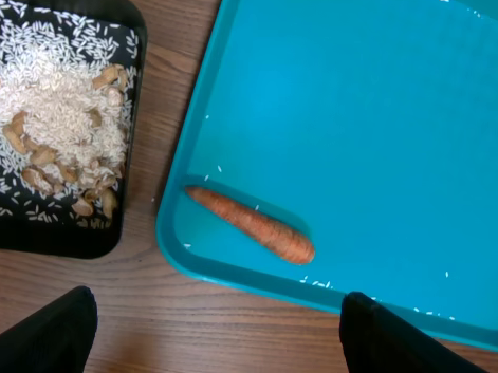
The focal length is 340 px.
The gap from the gripper tips to the teal tray located at (x=370, y=124) is around 255 millimeters.
The carrot located at (x=272, y=234) sits 195 millimeters from the gripper's fingertips.
